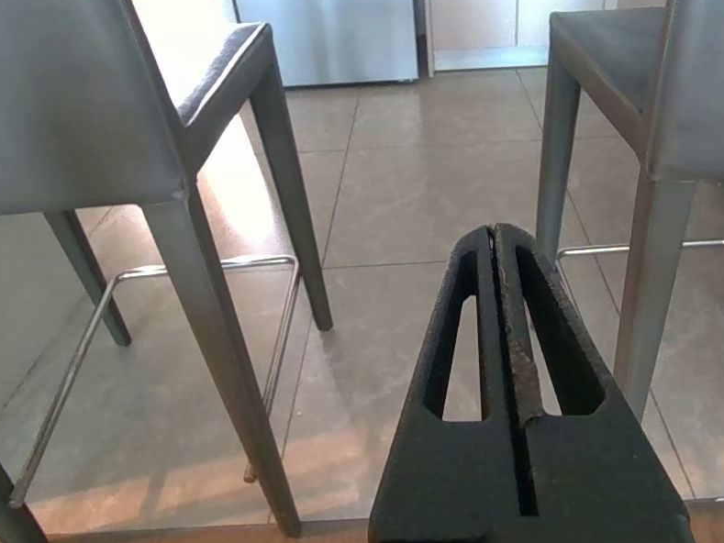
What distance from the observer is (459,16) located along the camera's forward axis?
2.060m

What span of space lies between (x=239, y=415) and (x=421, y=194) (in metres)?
0.948

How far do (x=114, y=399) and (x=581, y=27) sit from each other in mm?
942

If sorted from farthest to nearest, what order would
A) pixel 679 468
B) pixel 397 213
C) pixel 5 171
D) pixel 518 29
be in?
pixel 518 29
pixel 397 213
pixel 679 468
pixel 5 171

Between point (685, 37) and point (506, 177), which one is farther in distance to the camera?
point (506, 177)

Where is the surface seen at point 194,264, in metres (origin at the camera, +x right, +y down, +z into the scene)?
(-0.149, -0.006, 0.571)

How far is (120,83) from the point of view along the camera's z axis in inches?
18.30

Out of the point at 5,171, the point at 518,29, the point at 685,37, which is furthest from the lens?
the point at 518,29

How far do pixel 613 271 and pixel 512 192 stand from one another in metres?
0.381

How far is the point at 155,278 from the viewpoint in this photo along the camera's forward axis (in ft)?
4.478

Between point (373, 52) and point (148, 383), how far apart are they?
4.710 feet

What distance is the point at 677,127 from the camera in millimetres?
430

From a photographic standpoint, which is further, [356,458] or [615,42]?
[356,458]

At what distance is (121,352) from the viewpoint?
1.180 m

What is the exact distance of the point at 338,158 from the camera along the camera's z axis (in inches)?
68.10

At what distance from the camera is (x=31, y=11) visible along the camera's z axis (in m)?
0.436

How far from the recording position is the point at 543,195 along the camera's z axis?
90.4 cm

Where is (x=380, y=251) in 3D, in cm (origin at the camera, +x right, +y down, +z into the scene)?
(4.8, -4.3, 133.3)

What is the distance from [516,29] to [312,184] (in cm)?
103.7

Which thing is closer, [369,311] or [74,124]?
[74,124]

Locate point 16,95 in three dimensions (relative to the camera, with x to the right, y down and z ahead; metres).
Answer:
(-0.250, -0.129, 0.475)

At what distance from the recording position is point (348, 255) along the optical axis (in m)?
1.335

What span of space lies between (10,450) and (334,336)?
0.538 metres
